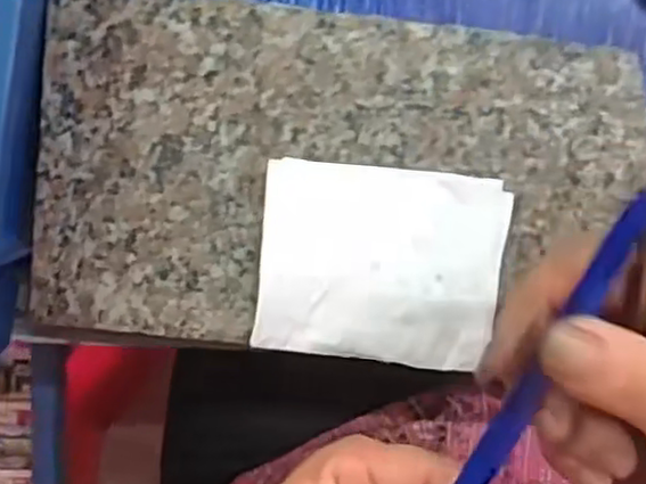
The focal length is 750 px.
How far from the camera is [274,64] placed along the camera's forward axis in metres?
0.29

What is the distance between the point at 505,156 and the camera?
290 millimetres

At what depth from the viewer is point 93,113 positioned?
0.29m

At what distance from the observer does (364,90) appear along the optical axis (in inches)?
11.31

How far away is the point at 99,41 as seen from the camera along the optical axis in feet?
0.95

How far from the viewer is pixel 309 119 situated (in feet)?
0.95

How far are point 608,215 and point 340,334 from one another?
0.12m

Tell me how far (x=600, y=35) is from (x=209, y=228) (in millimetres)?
179

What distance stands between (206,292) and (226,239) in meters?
0.02

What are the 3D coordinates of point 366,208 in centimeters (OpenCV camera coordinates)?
(1.7, -1.3, 29.1)

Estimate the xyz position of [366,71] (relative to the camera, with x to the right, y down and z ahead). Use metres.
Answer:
(0.017, -0.066, 0.286)

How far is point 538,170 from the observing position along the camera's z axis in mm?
290

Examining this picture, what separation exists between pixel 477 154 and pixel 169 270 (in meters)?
0.13

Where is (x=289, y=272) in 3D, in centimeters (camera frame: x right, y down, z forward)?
(-1.3, 1.2, 29.2)

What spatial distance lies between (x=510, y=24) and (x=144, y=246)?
17.5cm

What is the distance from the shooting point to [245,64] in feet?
0.94

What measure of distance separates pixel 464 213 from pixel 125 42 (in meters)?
0.14

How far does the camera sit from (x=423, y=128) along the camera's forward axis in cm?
28.8
